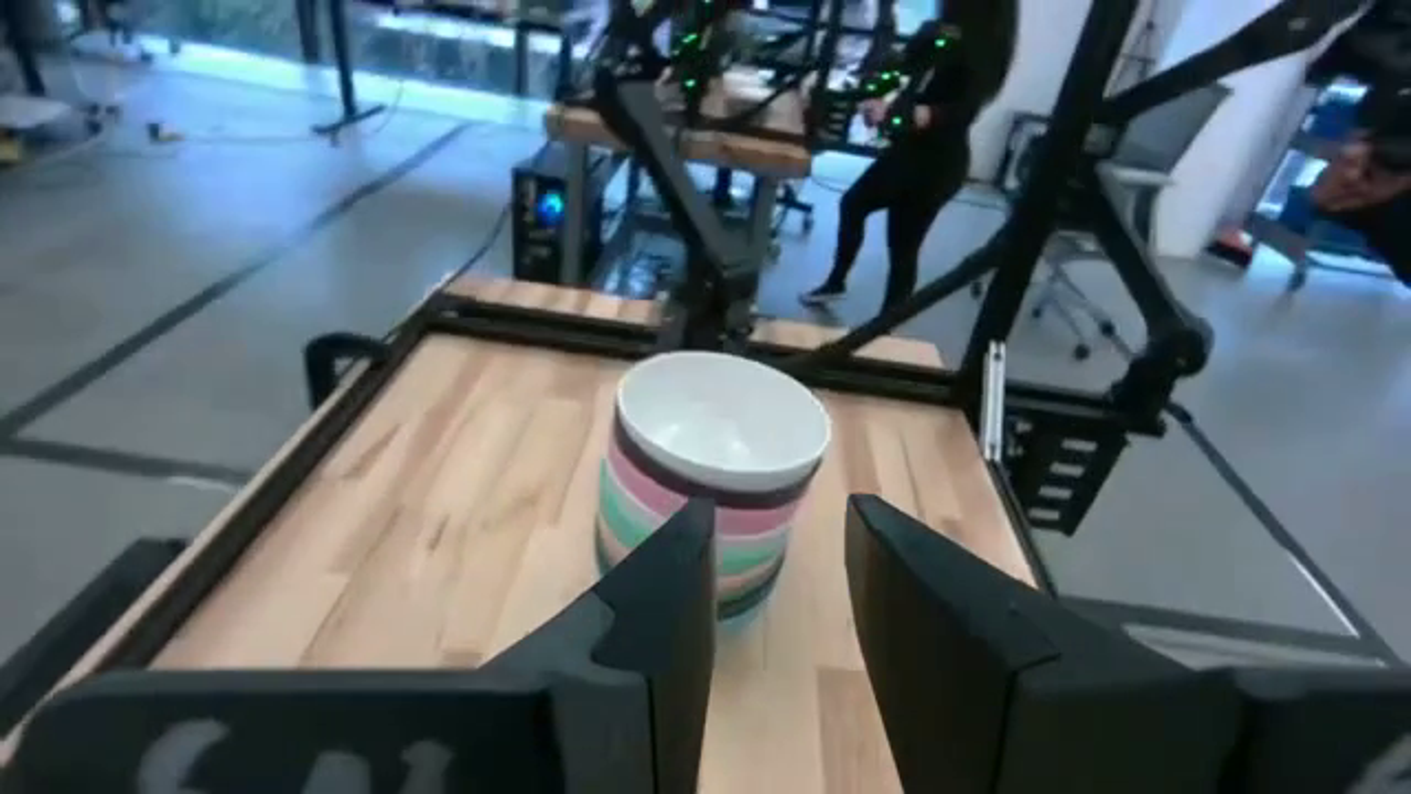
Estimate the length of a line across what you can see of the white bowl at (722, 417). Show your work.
Actual span ≈ 14.2 cm
Edge pixels: (621, 387), (822, 454)
Span in pixels = √((822 - 621)² + (454 - 387)²) = 212 px
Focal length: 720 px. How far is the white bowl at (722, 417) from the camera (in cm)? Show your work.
Distance from the camera = focal length × actual span / span in pixels = 720 × 14.2 / 212 = 48.2 cm
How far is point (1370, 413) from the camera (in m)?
3.17
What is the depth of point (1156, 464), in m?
2.57
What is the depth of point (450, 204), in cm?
368.2
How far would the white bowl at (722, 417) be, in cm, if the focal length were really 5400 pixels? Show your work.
Distance from the camera = focal length × actual span / span in pixels = 5400 × 14.2 / 212 = 361.7 cm
